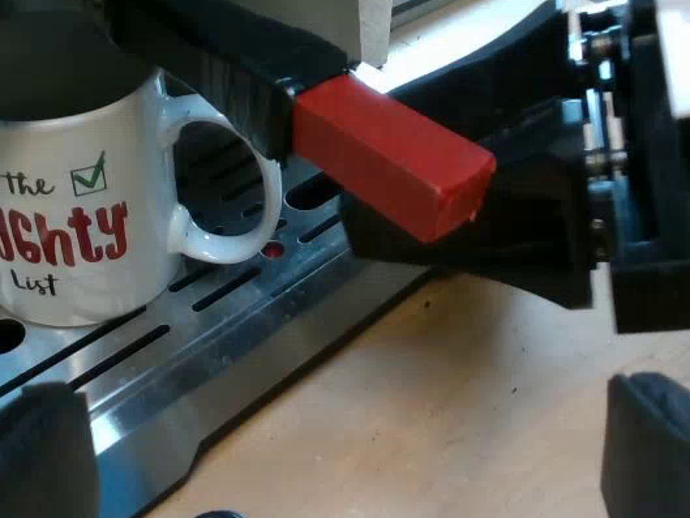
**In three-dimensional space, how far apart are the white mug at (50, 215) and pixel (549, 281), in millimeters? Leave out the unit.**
166

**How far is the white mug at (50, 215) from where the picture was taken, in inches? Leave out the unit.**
10.6

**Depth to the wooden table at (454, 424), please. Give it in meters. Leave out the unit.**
0.353

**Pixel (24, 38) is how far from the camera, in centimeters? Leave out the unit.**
29.0

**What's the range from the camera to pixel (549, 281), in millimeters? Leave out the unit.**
242

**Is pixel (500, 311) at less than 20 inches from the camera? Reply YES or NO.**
YES.

